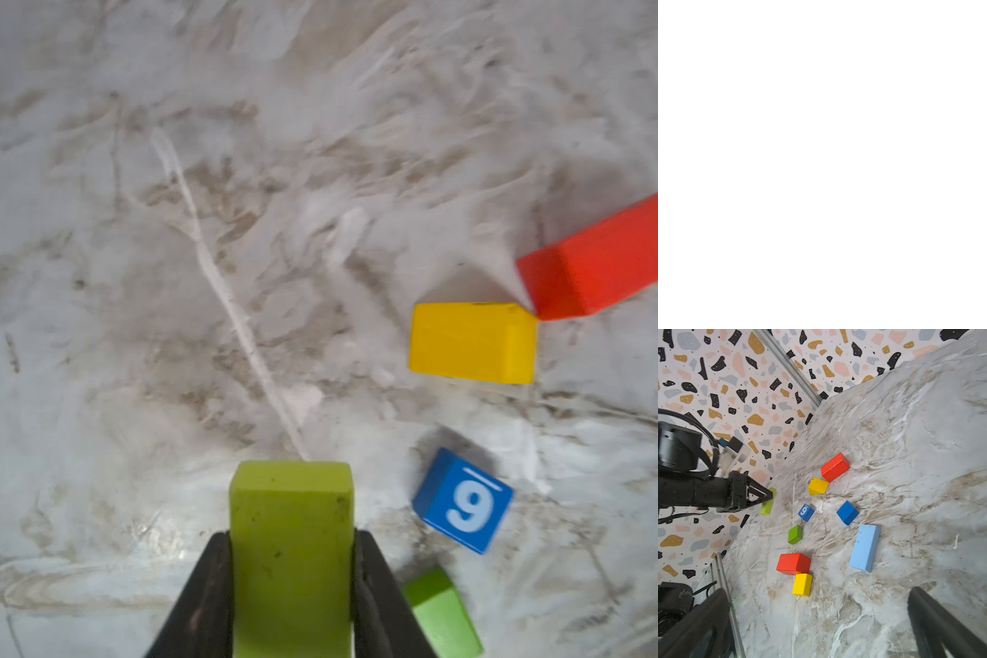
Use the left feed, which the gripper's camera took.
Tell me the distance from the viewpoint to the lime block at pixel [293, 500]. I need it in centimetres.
~8.5cm

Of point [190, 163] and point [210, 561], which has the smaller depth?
Point [210, 561]

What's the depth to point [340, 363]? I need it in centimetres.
~17.1cm

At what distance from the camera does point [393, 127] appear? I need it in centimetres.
~18.0cm

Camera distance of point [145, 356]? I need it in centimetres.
~16.2cm

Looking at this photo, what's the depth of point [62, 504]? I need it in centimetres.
~15.4cm

